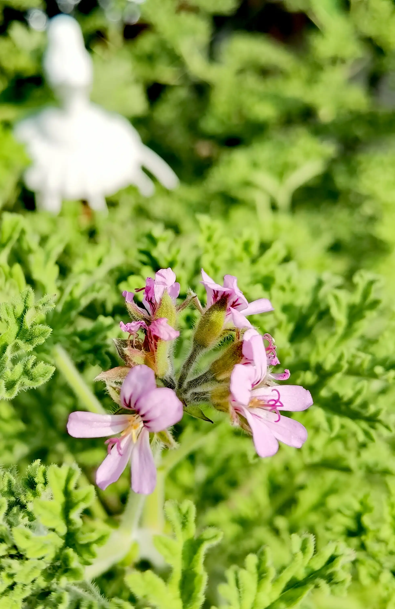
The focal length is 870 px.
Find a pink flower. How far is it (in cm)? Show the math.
Location: (131, 429)
Opposite edges: (106, 488), (153, 373)
Size in the image = sqrt((153 - 106)^2 + (488 - 373)^2) = 124 px
Physical size ≈ 1.9 cm
Distance from the camera = focal length * physical size / size in the image = 870 * 1.9 / 124 = 13.3 cm
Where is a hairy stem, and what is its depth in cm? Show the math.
Location: (129, 527)
Opposite edges: (91, 579), (161, 444)
Size in the image = sqrt((161 - 91)^2 + (579 - 444)^2) = 152 px
Physical size ≈ 3.1 cm
Distance from the camera = focal length * physical size / size in the image = 870 * 3.1 / 152 = 17.7 cm
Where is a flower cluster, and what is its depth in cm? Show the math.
Location: (184, 390)
Opposite edges: (71, 434), (272, 339)
Size in the image = sqrt((272 - 71)^2 + (434 - 339)^2) = 222 px
Physical size ≈ 3.7 cm
Distance from the camera = focal length * physical size / size in the image = 870 * 3.7 / 222 = 14.5 cm
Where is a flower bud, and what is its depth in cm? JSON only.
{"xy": [211, 324], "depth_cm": 15.2}
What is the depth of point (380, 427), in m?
0.174
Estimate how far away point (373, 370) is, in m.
0.181
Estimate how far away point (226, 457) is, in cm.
21.8
